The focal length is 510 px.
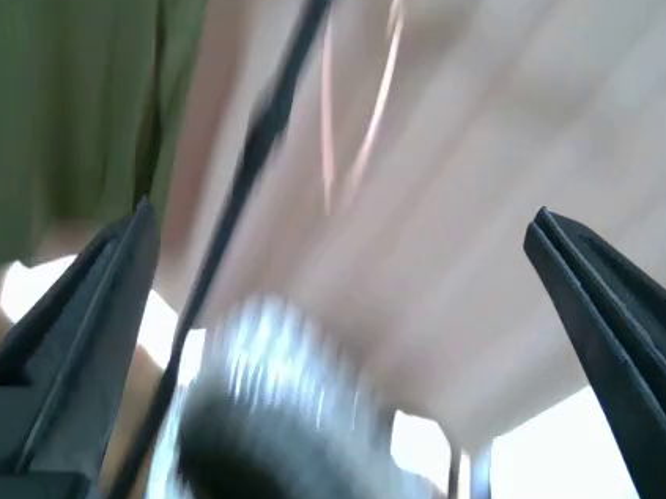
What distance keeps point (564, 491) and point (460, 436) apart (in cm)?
25.9

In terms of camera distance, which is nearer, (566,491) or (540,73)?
(540,73)

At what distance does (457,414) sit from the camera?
121.7 cm

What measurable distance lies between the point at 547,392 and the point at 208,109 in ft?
2.881

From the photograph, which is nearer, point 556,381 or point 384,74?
point 384,74

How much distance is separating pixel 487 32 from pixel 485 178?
0.804 ft

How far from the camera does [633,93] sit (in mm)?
729

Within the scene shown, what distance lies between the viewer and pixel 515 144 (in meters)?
0.794

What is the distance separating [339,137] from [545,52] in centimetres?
30.4

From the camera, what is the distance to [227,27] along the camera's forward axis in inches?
26.54

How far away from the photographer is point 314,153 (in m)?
0.815

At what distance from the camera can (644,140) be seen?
0.784 m

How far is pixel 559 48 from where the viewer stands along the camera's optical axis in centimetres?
68.5

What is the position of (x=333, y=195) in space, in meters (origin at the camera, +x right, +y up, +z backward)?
(-0.001, 0.092, -0.880)

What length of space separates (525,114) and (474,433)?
0.765 meters

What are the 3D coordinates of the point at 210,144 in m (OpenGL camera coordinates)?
(-0.197, 0.169, -0.809)

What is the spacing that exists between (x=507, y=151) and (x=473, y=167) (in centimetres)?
5.6

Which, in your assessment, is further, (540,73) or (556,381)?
(556,381)

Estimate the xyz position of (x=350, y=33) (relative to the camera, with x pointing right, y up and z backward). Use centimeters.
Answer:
(2.2, 28.3, -67.0)

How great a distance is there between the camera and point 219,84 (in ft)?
2.398

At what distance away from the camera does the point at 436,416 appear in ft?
4.046
